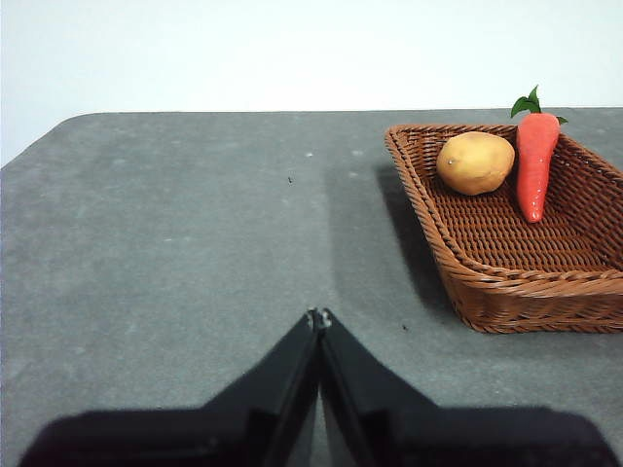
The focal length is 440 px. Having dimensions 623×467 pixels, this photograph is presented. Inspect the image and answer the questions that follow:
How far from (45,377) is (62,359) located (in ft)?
0.05

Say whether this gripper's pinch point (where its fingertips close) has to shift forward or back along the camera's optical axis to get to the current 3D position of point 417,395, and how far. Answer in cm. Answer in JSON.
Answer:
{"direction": "back", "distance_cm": 5.0}

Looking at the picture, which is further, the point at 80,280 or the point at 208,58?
the point at 208,58

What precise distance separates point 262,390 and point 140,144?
0.57 metres

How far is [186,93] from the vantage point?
70.6 cm

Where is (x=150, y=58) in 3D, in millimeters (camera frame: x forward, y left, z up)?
(675, 255, 267)

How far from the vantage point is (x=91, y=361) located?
0.27m

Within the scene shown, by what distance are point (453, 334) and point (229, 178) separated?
308 millimetres

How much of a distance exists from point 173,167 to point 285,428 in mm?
486

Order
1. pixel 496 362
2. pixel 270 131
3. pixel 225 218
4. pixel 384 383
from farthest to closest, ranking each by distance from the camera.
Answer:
pixel 270 131 > pixel 225 218 > pixel 496 362 > pixel 384 383

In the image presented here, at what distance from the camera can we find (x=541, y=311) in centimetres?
27.6

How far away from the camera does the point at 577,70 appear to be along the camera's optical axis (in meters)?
0.75

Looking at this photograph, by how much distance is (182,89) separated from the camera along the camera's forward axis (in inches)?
27.66

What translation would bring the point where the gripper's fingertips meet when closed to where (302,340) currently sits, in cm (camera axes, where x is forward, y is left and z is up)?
(-2.5, 0.4, 0.1)

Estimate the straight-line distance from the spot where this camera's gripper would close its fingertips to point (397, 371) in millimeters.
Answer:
156

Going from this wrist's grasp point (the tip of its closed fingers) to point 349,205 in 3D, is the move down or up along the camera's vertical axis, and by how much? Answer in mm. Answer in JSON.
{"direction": "up", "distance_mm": 56}

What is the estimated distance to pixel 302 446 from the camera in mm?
102

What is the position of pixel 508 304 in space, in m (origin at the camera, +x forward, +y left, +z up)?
(0.266, -0.114, -0.042)

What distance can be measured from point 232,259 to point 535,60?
645mm

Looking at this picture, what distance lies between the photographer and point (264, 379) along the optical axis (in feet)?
0.29

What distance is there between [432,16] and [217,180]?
44.1 cm

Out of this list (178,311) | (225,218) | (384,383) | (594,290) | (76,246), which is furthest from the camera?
(225,218)

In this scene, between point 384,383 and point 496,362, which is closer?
point 384,383

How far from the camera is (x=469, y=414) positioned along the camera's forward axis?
5.6cm

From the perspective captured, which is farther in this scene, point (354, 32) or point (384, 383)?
point (354, 32)

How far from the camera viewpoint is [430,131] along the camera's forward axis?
485 millimetres

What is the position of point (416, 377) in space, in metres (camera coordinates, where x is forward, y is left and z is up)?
(0.267, -0.059, -0.086)
